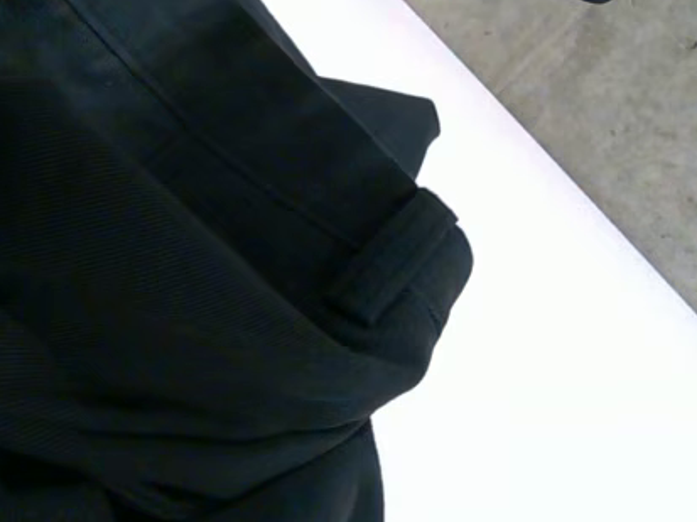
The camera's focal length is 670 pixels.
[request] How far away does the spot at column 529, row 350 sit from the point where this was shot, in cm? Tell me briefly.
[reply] The spot at column 529, row 350 appears at a camera distance of 35.6 centimetres.
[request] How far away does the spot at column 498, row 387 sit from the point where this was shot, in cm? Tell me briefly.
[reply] The spot at column 498, row 387 appears at a camera distance of 31.5 centimetres.
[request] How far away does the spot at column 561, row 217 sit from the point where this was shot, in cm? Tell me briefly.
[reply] The spot at column 561, row 217 appears at a camera distance of 54.8 centimetres.
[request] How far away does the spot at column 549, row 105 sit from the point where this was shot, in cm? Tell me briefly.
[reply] The spot at column 549, row 105 appears at a camera distance of 65.7 centimetres.
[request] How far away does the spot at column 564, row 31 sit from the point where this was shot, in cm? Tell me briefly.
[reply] The spot at column 564, row 31 appears at a camera distance of 63.6 centimetres.
